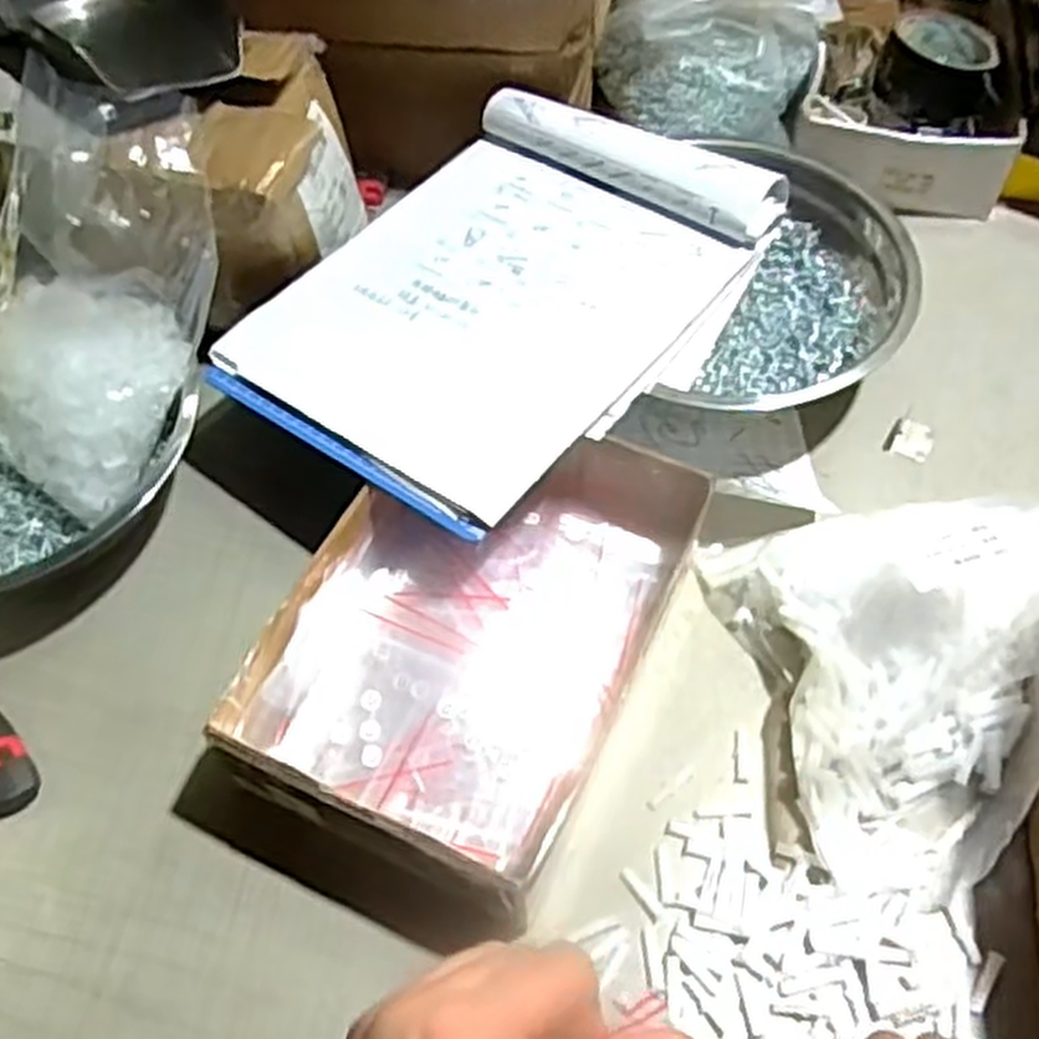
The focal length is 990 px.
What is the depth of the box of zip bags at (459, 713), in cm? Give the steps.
Opposite edges: (613, 440), (417, 874)
True size ≈ 25.7 cm
Apparent size = √((613 − 417)² + (874 − 440)²) = 476 px
Distance from the camera = focal length × true size / apparent size = 990 × 25.7 / 476 = 53.5 cm
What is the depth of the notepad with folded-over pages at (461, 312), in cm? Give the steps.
Opposite edges: (209, 377), (786, 180)
True size ≈ 37.5 cm
Apparent size = √((786 − 209)² + (377 − 180)²) = 610 px
Distance from the camera = focal length × true size / apparent size = 990 × 37.5 / 610 = 60.9 cm
